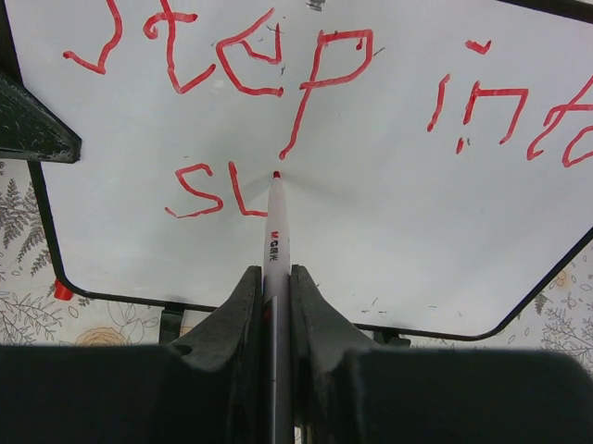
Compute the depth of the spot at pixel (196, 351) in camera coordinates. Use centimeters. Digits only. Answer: 7.1
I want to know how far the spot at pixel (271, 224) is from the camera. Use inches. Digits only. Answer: 6.5
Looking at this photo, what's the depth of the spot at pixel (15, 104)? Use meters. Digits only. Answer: 0.158
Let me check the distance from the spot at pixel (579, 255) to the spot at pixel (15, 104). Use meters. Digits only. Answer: 0.404
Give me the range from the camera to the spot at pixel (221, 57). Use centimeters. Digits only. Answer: 15.8
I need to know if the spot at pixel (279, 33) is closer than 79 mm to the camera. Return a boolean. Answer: false
